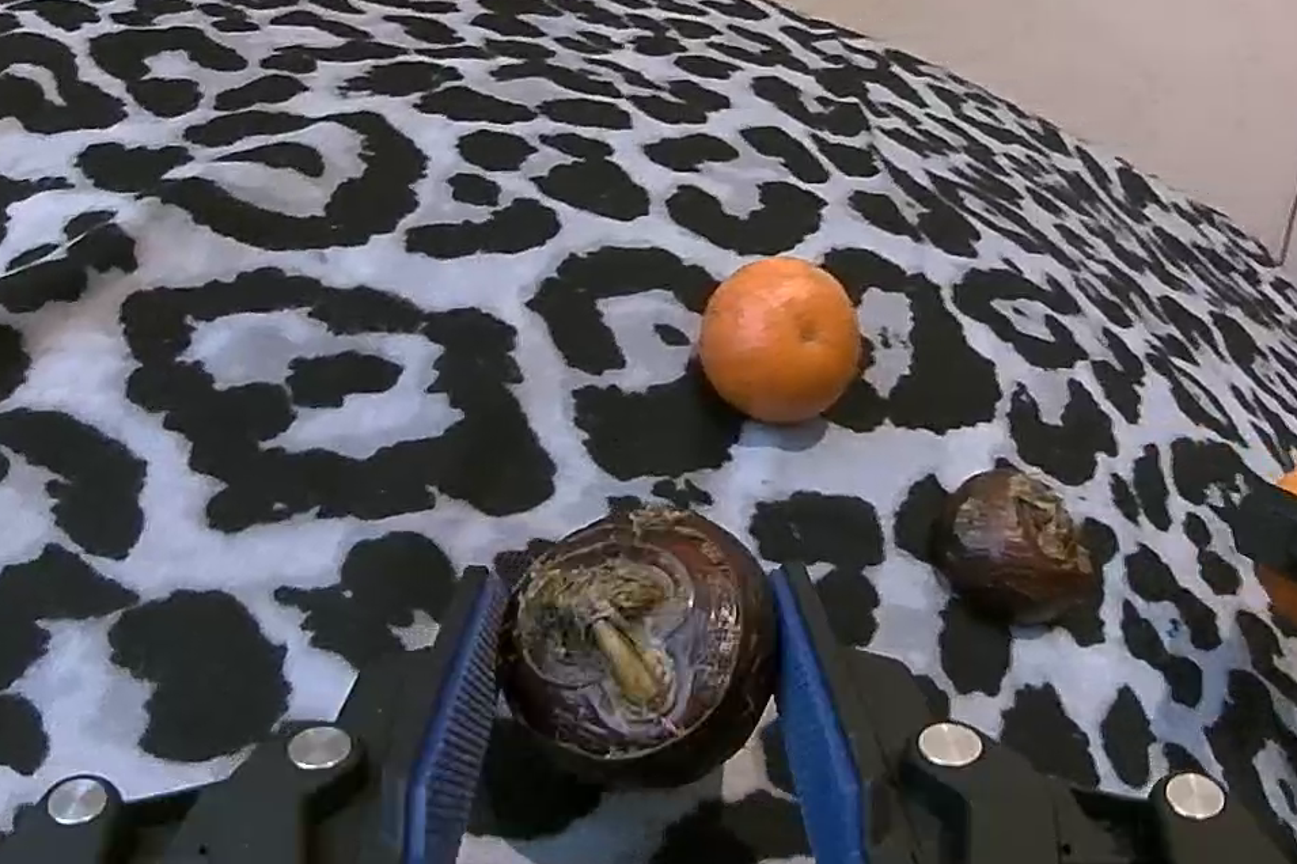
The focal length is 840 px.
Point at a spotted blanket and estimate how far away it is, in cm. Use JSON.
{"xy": [253, 277], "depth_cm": 18.3}
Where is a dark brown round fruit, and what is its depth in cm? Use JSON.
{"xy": [638, 656], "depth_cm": 10.7}
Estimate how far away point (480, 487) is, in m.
0.166
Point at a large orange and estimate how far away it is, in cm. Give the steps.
Location: (781, 332)
Endpoints: (722, 282), (838, 397)
Apparent span = √((838 − 722)² + (397 − 282)²) = 163 px
Real span ≈ 3.9 cm
Depth = focal length × real span / apparent span = 840 × 3.9 / 163 = 20.1 cm
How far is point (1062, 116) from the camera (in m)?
1.081
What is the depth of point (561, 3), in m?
0.363
